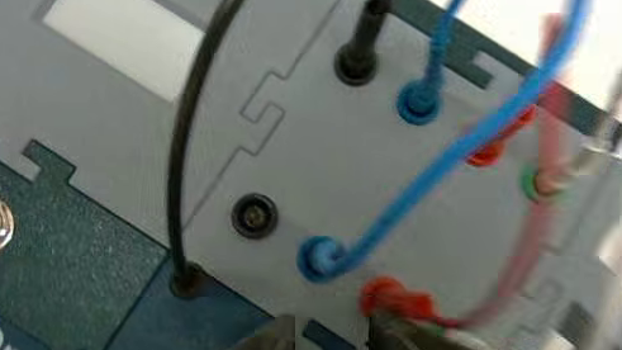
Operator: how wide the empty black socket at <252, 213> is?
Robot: ~1.3 cm
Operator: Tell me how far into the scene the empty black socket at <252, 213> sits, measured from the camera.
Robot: ~15.9 cm
